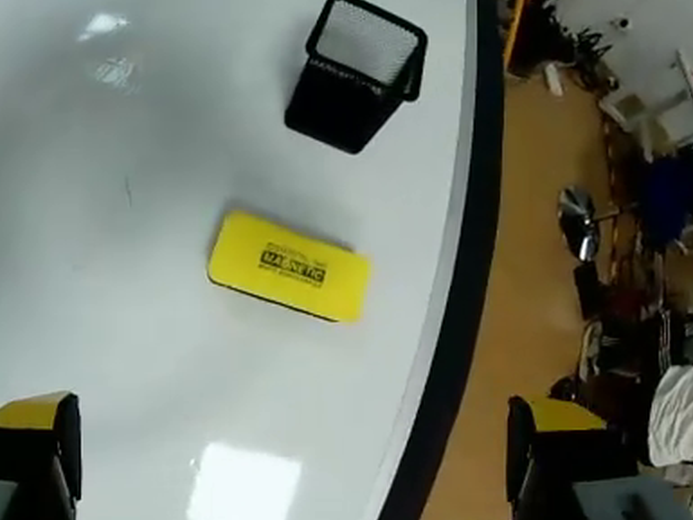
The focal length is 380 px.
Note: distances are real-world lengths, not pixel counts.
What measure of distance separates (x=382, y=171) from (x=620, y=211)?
1.914m

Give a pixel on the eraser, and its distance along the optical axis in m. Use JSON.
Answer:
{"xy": [285, 265], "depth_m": 0.253}

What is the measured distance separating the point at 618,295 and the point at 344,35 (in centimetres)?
188.2

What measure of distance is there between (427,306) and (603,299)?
1679mm

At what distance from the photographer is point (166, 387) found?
0.237 m

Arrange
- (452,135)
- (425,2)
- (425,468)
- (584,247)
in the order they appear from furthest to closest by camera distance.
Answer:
(584,247), (425,2), (452,135), (425,468)

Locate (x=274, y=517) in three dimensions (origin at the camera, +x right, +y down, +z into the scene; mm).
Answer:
(-49, 204, 246)

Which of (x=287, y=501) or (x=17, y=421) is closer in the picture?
(x=17, y=421)

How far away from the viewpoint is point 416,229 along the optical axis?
1.067 feet

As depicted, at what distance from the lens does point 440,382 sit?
315mm

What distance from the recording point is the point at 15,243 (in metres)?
0.209

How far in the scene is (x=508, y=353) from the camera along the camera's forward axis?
52.11 inches

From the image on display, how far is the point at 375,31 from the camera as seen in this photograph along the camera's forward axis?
248 millimetres

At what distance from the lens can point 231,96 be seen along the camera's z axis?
11.32 inches

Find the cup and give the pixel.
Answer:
(355, 67)

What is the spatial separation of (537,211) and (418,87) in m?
1.498

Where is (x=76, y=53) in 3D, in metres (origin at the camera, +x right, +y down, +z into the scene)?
(-0.241, -0.189, 0.243)

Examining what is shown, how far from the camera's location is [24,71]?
22.2 cm

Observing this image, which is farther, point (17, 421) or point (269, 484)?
point (269, 484)
